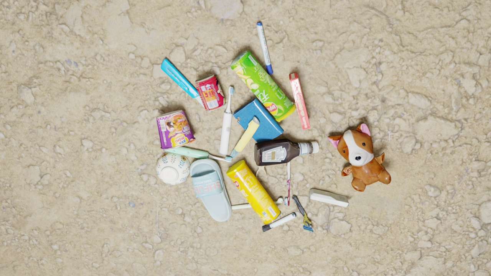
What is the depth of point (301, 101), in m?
0.998
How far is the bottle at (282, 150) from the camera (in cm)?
106.5
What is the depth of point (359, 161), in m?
0.981
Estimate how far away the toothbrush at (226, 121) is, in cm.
107.8
